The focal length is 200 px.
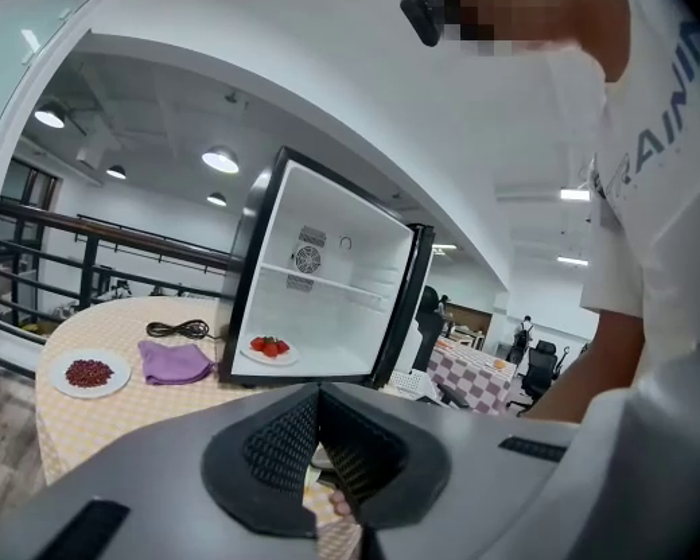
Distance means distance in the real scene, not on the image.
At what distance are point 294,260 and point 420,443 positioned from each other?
0.567 meters

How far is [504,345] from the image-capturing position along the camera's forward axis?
4.773 meters

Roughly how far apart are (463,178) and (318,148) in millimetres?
2204

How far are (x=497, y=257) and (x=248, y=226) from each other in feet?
15.365

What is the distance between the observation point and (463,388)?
1.204 metres

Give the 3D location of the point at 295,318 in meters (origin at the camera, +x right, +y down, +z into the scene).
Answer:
(-0.171, 0.123, 0.621)

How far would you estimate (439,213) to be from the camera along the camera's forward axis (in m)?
2.296

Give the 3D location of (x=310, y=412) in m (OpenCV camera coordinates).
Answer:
(-0.018, 0.067, 0.089)

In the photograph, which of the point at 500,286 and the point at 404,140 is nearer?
the point at 404,140

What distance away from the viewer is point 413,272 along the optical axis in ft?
1.794

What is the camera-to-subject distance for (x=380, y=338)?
0.559 meters

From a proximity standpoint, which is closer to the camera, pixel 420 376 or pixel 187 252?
pixel 187 252

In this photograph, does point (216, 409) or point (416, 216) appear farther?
point (416, 216)

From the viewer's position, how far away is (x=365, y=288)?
2.114 feet

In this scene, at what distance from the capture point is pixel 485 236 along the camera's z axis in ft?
10.420

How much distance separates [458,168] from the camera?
238.1 centimetres

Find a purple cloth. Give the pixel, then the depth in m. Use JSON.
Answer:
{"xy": [175, 361], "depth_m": 0.312}

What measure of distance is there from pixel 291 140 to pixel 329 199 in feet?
10.595
